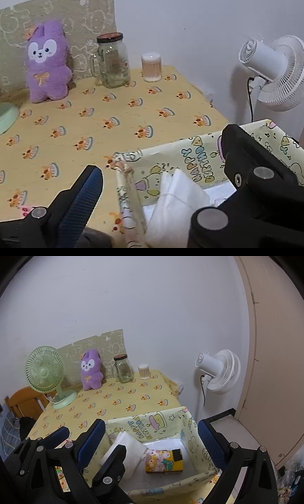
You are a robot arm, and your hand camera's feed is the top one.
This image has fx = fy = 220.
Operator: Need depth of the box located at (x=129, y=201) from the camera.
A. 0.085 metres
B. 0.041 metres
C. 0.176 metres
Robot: C
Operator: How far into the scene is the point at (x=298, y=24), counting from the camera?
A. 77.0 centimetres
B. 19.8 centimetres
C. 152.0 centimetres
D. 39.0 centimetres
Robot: A
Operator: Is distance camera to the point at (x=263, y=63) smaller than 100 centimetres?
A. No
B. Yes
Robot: B
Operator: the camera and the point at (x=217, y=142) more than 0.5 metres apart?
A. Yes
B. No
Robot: B
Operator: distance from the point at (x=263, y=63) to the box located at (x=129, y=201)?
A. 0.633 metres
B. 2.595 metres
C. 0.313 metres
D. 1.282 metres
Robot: A
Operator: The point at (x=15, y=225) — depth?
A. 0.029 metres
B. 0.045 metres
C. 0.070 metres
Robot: C
